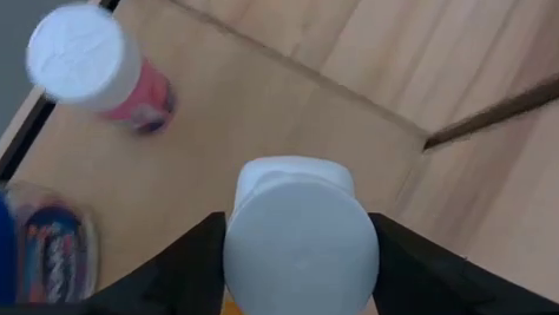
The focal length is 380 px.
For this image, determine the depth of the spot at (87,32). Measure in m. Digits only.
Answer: 0.142
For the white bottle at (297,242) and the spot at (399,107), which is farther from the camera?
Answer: spot at (399,107)
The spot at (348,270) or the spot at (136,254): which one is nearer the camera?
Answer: spot at (348,270)
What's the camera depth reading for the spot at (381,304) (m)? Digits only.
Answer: 0.093
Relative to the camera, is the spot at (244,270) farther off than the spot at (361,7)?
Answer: Nope
